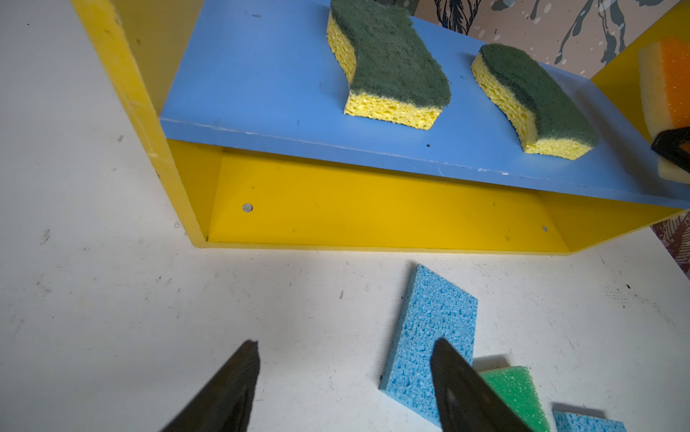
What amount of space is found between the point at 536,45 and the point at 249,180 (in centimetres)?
66.5

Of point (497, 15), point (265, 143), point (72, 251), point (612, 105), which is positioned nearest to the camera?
point (265, 143)

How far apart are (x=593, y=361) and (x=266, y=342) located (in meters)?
0.38

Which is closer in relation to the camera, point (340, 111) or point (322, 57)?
point (340, 111)

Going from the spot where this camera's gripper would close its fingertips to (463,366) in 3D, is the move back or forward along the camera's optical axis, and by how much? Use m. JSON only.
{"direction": "back", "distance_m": 0.018}

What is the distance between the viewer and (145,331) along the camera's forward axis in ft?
0.61

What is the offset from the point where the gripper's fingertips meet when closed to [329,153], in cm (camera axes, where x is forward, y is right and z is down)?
(4.4, -0.7, -8.1)

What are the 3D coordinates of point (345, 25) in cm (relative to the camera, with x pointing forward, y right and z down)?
(16.2, 0.1, -11.5)

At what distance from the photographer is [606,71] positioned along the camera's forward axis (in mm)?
337

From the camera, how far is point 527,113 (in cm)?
19.7

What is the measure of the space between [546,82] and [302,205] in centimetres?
25.0

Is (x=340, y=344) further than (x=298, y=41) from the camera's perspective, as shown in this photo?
Yes

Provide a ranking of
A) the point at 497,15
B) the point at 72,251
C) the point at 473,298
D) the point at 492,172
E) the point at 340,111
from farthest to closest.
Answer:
the point at 497,15 > the point at 473,298 > the point at 72,251 > the point at 492,172 > the point at 340,111

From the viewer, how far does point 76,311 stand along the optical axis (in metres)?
0.18

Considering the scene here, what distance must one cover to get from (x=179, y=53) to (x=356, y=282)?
0.22 meters

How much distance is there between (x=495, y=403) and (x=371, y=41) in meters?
0.18

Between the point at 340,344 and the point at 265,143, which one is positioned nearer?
the point at 265,143

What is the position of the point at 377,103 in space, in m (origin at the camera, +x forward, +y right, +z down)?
(0.146, 0.020, -0.060)

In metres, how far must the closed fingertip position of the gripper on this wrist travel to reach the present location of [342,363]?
0.14

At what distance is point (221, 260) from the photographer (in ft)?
0.74

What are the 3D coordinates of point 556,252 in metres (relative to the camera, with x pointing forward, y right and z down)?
(0.352, 0.310, 0.057)

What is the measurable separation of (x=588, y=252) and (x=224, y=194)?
54.3cm

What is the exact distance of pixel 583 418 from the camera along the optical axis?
0.786ft

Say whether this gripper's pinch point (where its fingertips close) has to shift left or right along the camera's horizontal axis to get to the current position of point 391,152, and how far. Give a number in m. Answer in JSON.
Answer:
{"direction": "right", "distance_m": 0.029}

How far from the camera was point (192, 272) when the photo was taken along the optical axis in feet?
0.70

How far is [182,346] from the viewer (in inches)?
7.39

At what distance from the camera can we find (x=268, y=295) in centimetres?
22.3
